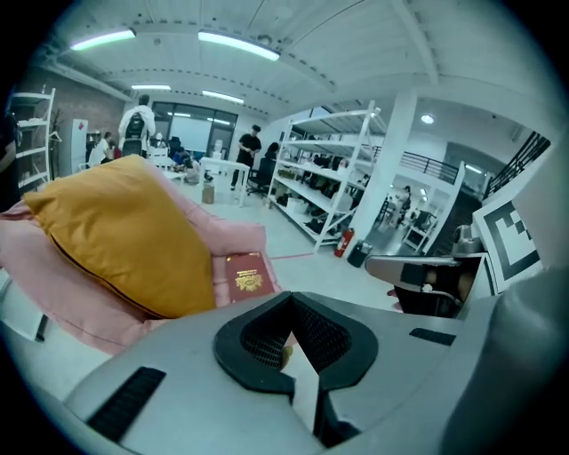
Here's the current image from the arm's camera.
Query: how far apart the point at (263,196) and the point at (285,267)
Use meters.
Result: ~2.38 m
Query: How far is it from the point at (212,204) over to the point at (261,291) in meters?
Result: ~2.13 m
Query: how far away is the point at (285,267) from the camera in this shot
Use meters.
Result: ~1.33 m
